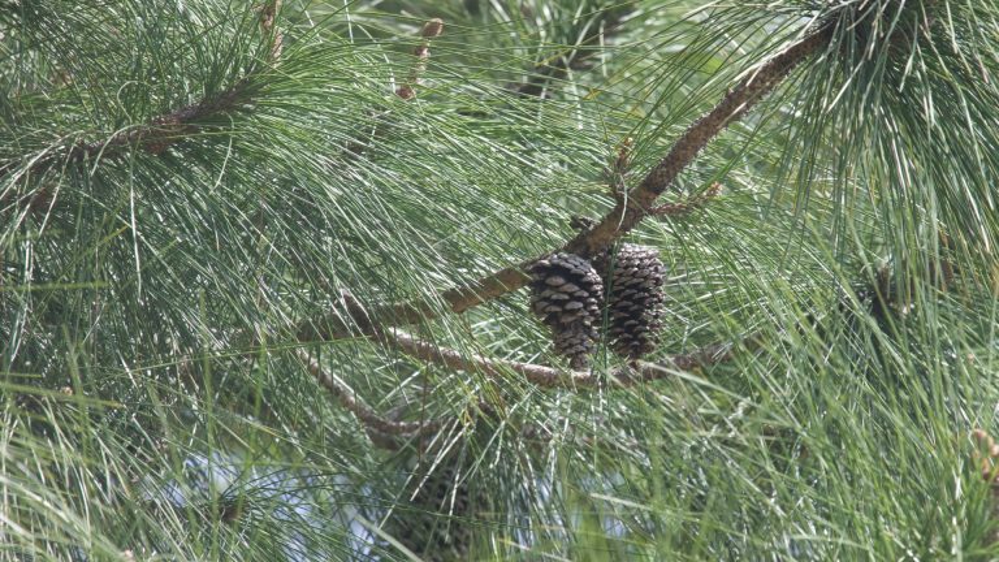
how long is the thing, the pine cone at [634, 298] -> Around 0.3 ft
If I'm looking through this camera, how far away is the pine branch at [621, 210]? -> Around 5.4 ft
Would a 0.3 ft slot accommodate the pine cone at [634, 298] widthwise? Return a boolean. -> True
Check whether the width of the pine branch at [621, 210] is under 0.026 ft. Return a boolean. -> False
